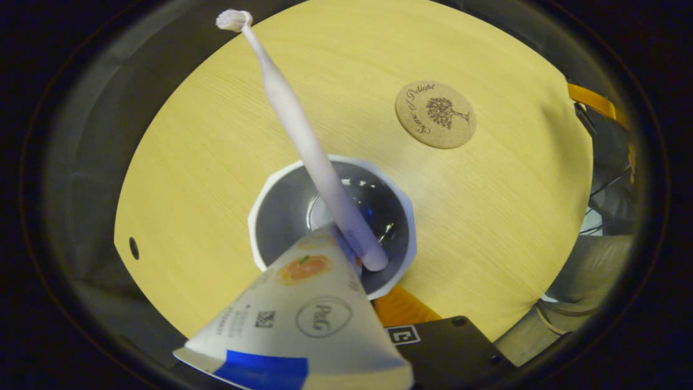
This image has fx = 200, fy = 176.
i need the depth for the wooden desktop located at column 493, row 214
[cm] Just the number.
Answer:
21.3
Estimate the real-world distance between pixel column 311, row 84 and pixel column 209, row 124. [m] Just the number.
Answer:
0.202
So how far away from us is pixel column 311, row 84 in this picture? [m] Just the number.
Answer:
0.254
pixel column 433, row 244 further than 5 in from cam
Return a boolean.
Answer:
True
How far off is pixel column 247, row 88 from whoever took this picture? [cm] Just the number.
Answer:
26.9
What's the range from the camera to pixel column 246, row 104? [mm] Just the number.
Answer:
265
